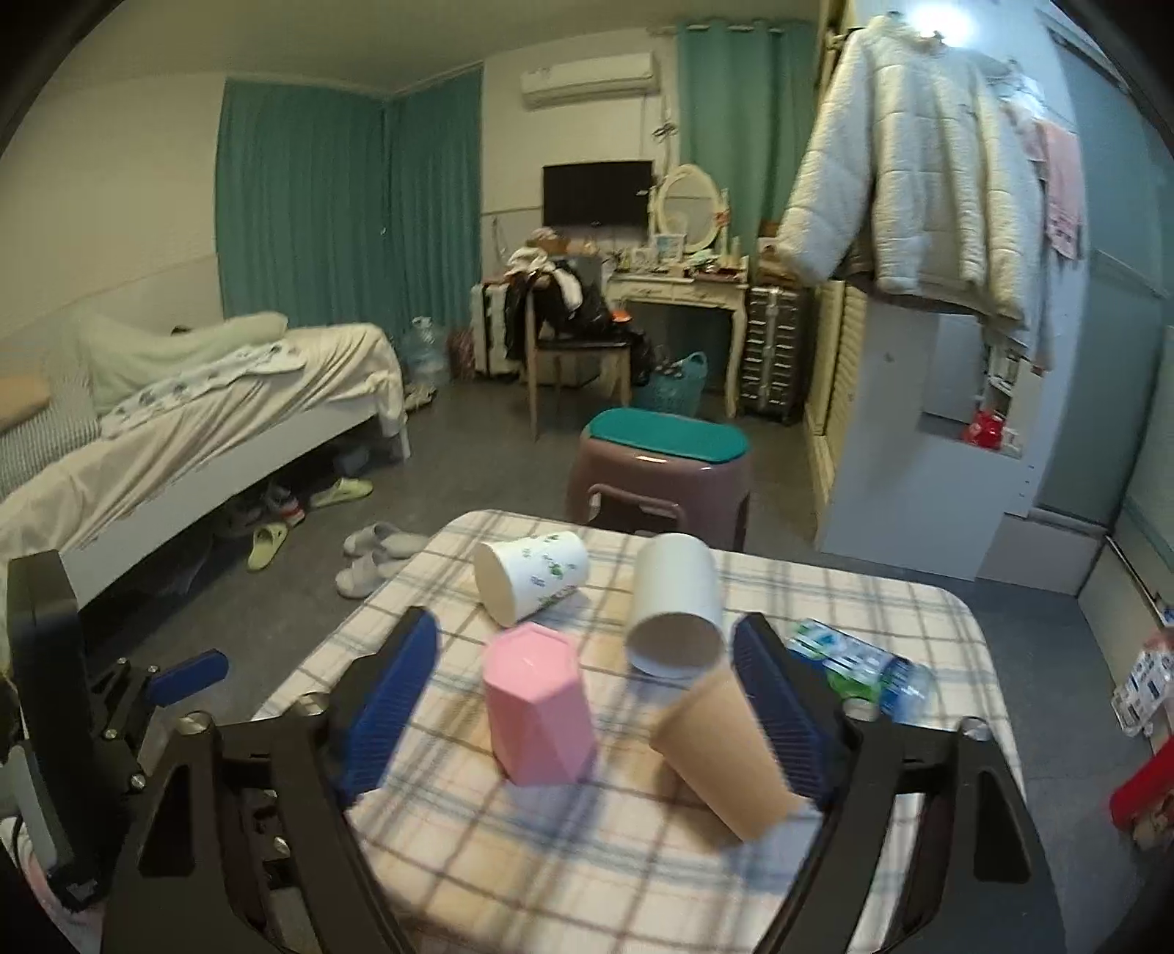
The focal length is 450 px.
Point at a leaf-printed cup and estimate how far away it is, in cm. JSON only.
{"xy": [530, 577], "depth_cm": 34.0}
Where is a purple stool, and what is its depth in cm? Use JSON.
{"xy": [661, 470], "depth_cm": 76.0}
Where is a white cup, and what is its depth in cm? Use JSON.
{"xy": [676, 606], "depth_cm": 28.7}
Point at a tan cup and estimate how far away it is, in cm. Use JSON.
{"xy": [723, 753], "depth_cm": 19.2}
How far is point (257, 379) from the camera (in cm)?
109.8
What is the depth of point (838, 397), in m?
1.577
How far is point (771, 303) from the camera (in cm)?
195.5
